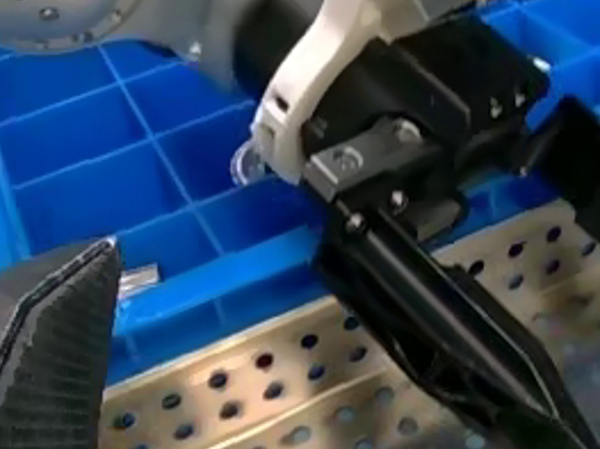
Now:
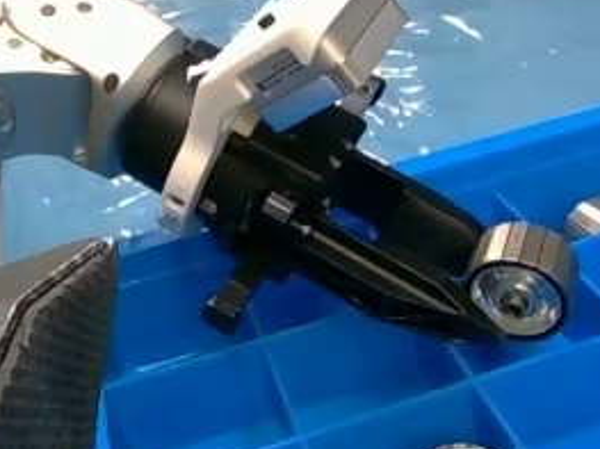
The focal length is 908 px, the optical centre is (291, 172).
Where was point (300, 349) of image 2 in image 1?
[158, 92]
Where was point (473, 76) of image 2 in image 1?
out of view
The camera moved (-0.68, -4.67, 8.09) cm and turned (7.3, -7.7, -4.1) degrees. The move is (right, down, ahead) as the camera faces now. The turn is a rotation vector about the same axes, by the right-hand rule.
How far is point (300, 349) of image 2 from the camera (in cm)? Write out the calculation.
In image 1: (158, 92)
Lens distortion: small
Corrected for the turn = (158, 92) rotated by (-7.3, 7.7, 4.1) degrees = (283, 203)
Parallax in y = 203 - 349 = -146 px
Pixels from centre = 203 - 172 = 31 px
Depth = (focal length * move down - pixels from centre * move ahead) / parallax = (908 * (-4.67) - 31 * 8.09) / (-146) = (-4240.36 - 250.79) / (-146) = -4491.15 / (-146) = 30.8 cm
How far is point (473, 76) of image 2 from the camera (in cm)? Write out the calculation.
In image 1: out of view, so can't triangulate
Depth: about 58.2 cm
